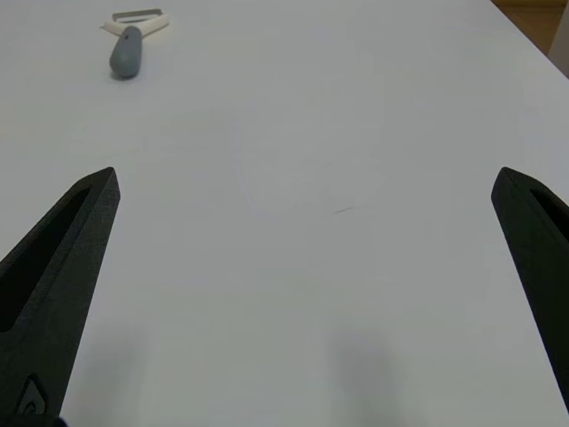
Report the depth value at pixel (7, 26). 49.4 cm
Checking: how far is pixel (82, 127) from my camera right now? 35.0 cm
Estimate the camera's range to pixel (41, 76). 40.9 cm
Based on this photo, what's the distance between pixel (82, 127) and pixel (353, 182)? 20.1 cm
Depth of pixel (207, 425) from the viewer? 19.1 cm
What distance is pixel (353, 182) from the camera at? 30.8 cm
